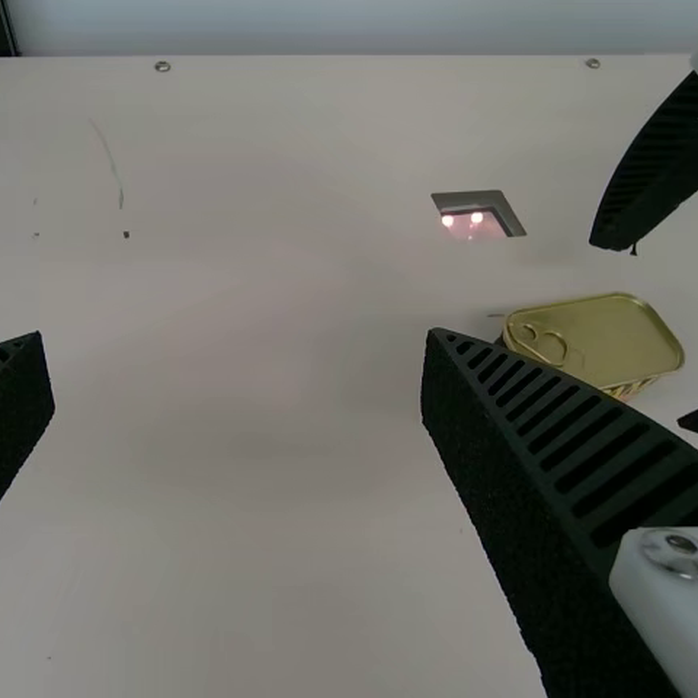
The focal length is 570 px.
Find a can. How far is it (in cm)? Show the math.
Location: (610, 341)
Opposite edges: (537, 306), (676, 370)
Size in pixels = √((676 − 537)² + (370 − 306)²) = 153 px
Actual size ≈ 7.8 cm
Depth = focal length × actual size ÷ size in pixels = 570 × 7.8 ÷ 153 = 29.1 cm
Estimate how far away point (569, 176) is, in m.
0.47
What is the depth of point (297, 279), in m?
0.38
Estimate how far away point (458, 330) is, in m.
0.37
